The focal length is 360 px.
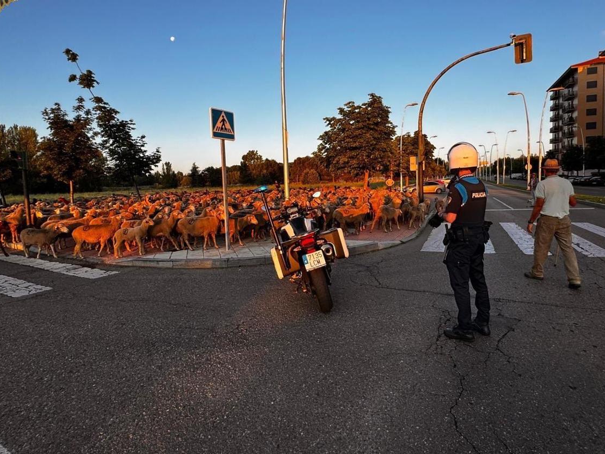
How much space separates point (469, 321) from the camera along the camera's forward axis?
3592mm

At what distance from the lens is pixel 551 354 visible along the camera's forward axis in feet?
10.6

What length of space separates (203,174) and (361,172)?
49.1m

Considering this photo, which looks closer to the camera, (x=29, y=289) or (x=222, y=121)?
(x=29, y=289)

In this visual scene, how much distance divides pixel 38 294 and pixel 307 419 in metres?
5.32

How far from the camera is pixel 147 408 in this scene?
2.67m

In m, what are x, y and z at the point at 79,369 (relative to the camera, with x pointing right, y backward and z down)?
(-2.02, -3.27, 1.29)

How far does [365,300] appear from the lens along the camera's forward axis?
4.91 metres

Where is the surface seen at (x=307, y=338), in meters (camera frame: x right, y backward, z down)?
(0.05, -3.75, 1.16)

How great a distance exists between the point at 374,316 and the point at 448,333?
887 mm

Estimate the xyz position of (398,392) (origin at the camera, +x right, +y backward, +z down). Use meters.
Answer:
(0.74, -2.75, 1.27)

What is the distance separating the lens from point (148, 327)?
4.20 m

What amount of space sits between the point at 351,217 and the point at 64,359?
8.40 meters

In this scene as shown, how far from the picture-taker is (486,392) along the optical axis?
2724 mm

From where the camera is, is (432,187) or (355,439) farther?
(432,187)

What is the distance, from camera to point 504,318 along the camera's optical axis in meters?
4.10

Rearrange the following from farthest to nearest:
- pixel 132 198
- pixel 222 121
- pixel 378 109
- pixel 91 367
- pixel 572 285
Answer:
pixel 378 109 → pixel 132 198 → pixel 222 121 → pixel 572 285 → pixel 91 367

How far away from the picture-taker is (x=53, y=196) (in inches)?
1529

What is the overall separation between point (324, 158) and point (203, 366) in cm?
3713

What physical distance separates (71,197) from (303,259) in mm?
21392

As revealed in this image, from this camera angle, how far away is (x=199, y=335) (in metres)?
3.94

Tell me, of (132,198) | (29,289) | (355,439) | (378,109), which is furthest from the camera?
(378,109)

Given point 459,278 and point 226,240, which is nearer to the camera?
point 459,278
